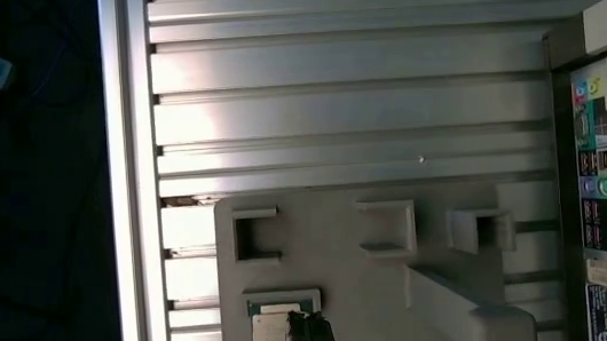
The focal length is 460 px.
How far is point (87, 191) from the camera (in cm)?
117.1
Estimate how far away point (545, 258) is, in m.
0.352
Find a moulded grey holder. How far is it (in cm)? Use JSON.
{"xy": [474, 228], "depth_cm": 30.7}
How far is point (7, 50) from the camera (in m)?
1.175
